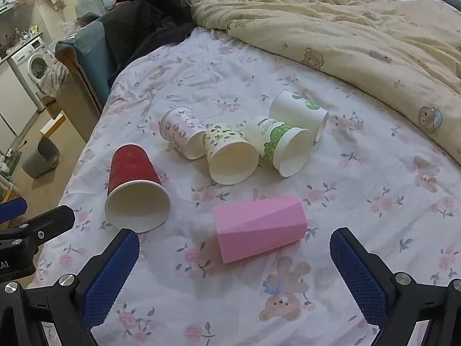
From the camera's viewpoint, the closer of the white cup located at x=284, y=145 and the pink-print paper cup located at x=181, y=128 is the white cup.
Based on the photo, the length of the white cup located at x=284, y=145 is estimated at 9.5 centimetres.
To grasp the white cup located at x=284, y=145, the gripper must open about 5.7 centimetres.
